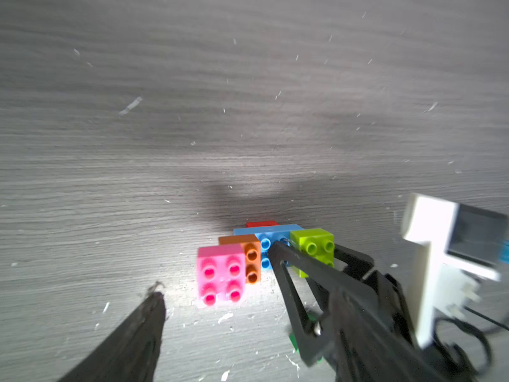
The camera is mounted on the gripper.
> Would shifting the pink lego brick @ x=221, y=260 to the right, in the camera's view, reduce its clearance from the lime-green brick @ x=314, y=242?
yes
> To push the lime-green brick @ x=314, y=242 away from the gripper, which side of it should your hand go on, left or right, as seen from the camera?
left
